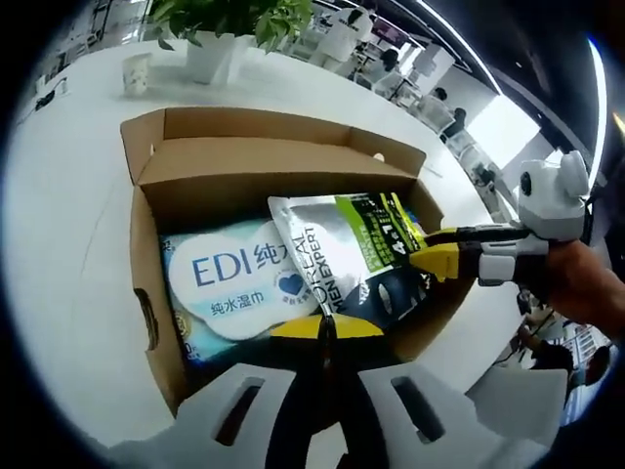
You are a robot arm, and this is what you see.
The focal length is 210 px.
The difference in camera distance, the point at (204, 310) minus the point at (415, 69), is -263.7 cm.
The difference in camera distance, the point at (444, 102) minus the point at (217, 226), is 246.7 cm.
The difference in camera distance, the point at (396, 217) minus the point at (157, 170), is 10.3 cm.
